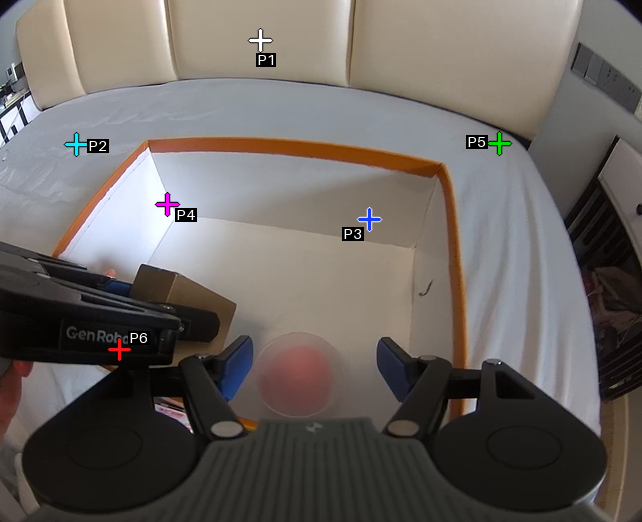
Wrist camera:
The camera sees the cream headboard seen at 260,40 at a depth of 48.1 cm.
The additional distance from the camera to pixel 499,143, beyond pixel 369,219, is 18.1 cm.
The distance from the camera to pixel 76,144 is 45.8 cm.
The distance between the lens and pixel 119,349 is 8.0 cm.
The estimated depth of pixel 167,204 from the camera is 30.3 cm.
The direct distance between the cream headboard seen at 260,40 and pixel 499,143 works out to 52.7 cm.
